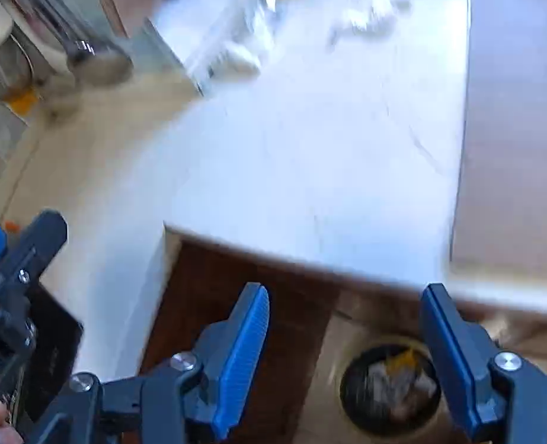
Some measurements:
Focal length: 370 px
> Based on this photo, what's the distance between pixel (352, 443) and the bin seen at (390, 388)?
It's about 24.4 cm.
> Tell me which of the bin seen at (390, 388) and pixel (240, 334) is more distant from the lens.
It's the bin seen at (390, 388).
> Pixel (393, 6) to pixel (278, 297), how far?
I get 56.9 cm.
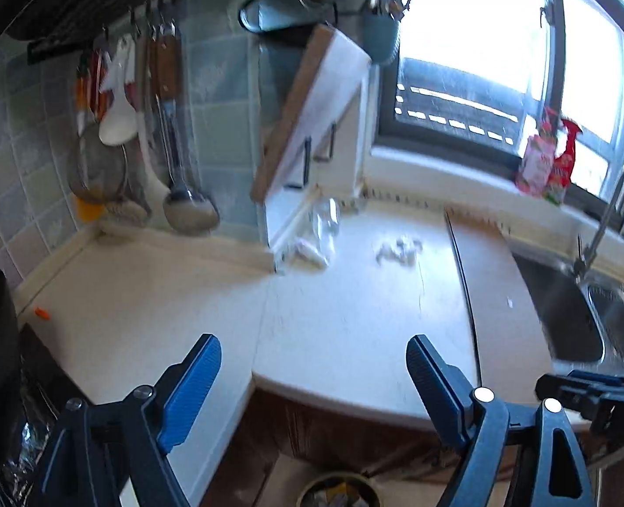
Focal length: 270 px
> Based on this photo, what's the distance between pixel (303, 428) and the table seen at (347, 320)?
It's about 25.9 cm.
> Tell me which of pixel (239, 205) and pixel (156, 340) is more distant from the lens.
It's pixel (239, 205).
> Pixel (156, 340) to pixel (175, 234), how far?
I get 22.2 cm.
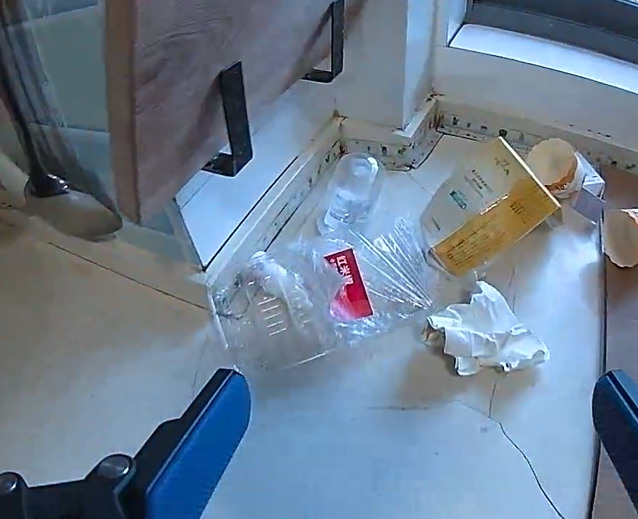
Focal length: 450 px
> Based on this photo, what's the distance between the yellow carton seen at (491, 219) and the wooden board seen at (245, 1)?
It's about 26.4 cm.
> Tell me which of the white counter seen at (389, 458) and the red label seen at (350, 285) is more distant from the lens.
It's the red label.
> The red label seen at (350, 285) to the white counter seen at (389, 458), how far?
I get 14.2 cm.
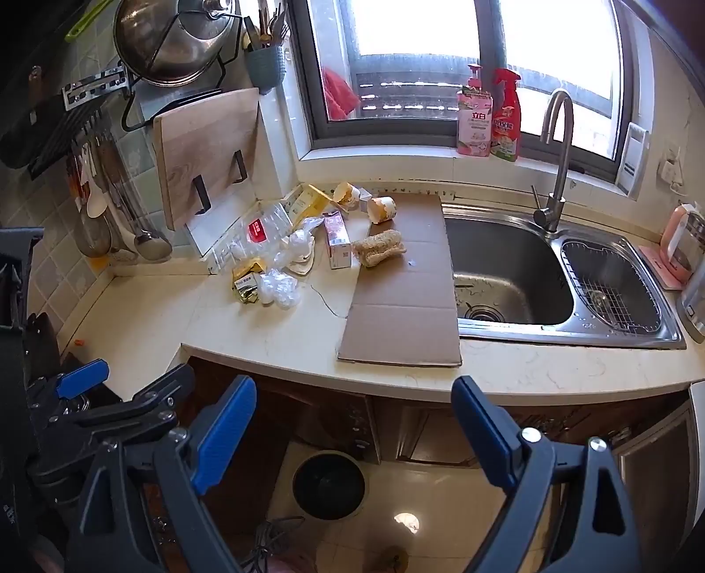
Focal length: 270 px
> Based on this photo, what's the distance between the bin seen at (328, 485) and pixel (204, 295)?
It's about 79.2 cm.
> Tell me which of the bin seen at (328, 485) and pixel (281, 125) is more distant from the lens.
It's the bin seen at (328, 485).
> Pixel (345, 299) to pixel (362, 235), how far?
I get 18.7 cm.
